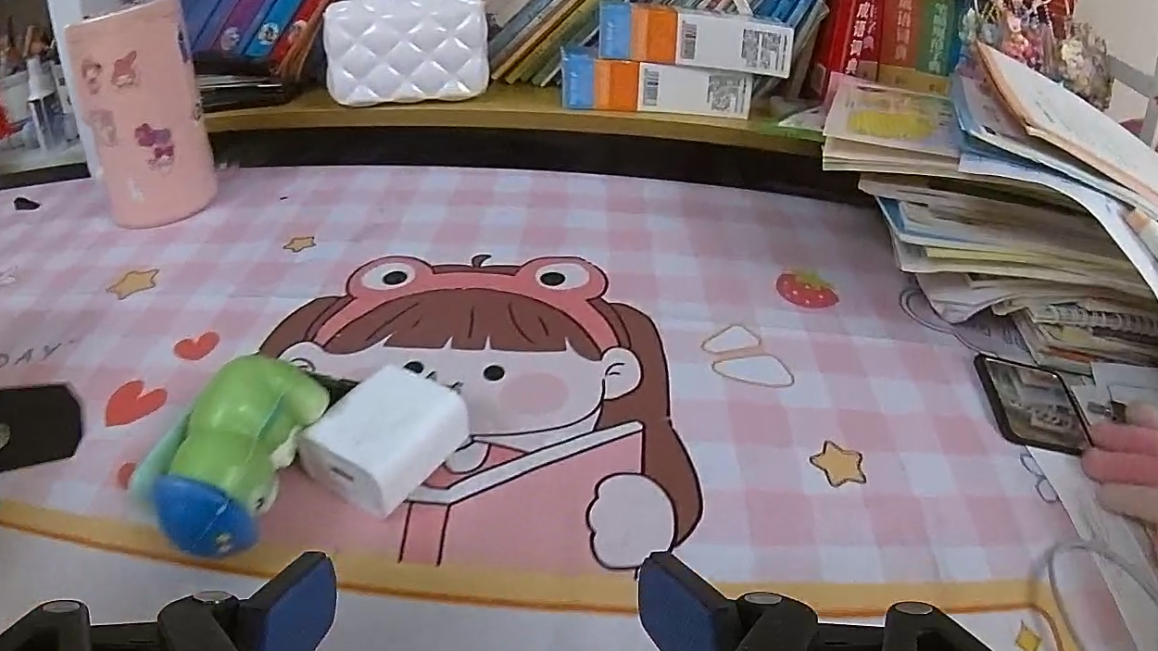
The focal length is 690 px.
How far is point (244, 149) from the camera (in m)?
0.53
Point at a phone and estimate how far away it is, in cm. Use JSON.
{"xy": [1036, 402], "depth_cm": 27.6}
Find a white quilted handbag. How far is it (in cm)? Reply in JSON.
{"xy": [406, 43], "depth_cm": 46.2}
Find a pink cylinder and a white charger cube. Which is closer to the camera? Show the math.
Pink cylinder: at (145, 108), depth ~ 39.3 cm
White charger cube: at (388, 450), depth ~ 23.9 cm
Comparison: 23.9 < 39.3
Closer: white charger cube
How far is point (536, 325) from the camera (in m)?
0.34
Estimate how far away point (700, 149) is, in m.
0.49
